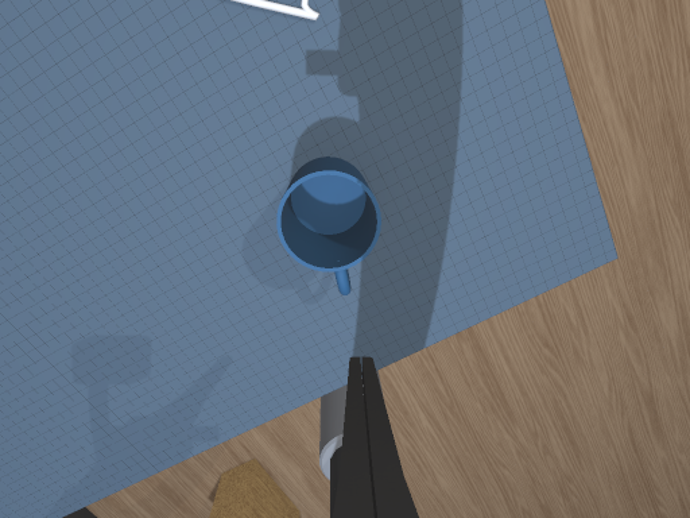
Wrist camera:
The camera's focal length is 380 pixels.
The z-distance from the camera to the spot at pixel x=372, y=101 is 33.0 cm.
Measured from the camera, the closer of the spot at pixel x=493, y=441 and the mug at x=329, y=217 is the mug at x=329, y=217.
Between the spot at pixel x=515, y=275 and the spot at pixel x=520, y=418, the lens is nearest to the spot at pixel x=515, y=275.
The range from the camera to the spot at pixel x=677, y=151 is 119.8 cm.
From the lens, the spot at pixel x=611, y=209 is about 125.6 cm away.
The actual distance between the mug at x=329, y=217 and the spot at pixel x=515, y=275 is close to 20.2 cm.
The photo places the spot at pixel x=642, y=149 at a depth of 119.0 cm.
